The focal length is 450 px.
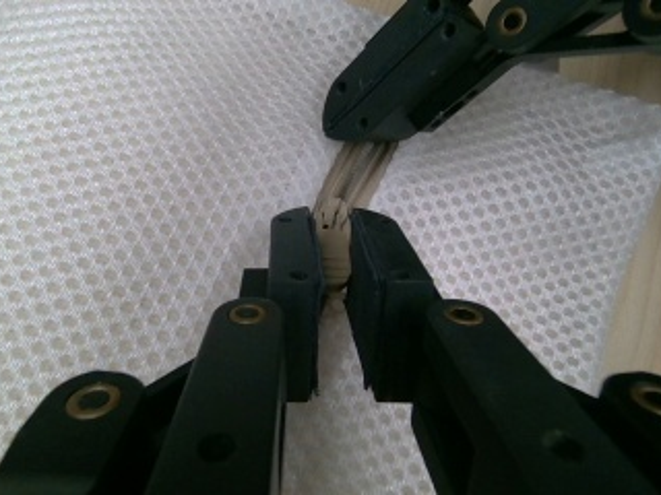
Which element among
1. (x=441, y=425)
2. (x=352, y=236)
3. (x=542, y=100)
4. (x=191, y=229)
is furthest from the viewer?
(x=542, y=100)

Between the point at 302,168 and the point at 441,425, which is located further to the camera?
the point at 302,168

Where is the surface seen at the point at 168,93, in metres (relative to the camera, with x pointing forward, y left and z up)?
(0.125, 0.046, 0.044)

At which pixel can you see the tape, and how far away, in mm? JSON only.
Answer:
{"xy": [360, 172], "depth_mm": 126}

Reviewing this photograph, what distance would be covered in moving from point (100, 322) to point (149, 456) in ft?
0.196

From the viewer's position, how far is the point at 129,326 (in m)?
0.106

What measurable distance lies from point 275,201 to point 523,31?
0.223ft

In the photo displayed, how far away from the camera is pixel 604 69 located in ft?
0.519

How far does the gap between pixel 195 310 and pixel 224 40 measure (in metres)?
0.083

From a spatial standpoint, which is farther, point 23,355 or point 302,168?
point 302,168

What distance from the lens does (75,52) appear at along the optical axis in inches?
4.81

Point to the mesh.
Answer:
(69, 186)

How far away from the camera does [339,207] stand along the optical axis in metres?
0.107

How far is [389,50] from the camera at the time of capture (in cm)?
10.2

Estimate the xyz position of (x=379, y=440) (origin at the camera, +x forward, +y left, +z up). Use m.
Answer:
(0.110, -0.012, -0.047)

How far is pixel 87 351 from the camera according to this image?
10.2 cm

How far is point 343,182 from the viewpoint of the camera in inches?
4.89

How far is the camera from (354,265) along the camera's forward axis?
9.0 centimetres

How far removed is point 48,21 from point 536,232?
0.150 meters
